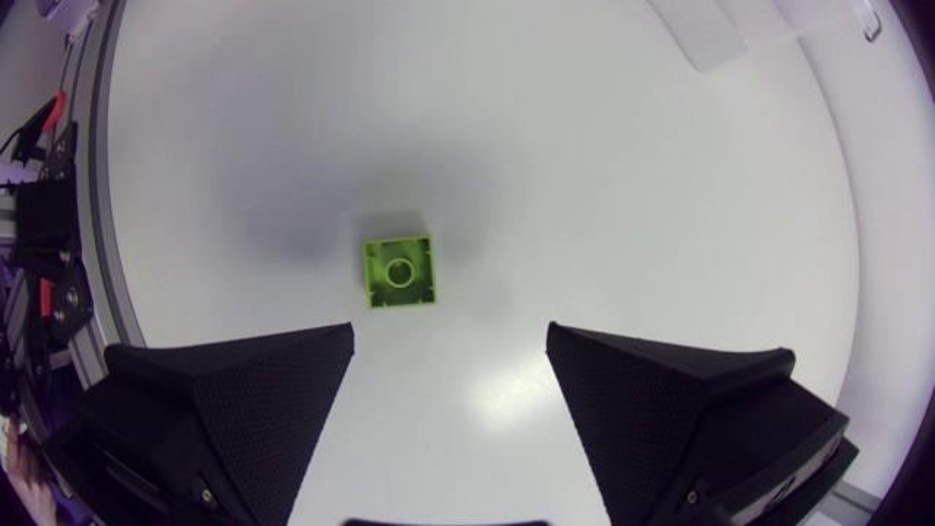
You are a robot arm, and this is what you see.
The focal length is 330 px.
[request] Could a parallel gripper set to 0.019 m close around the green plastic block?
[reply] no
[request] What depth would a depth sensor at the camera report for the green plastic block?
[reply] It's roughly 0.164 m from the lens.
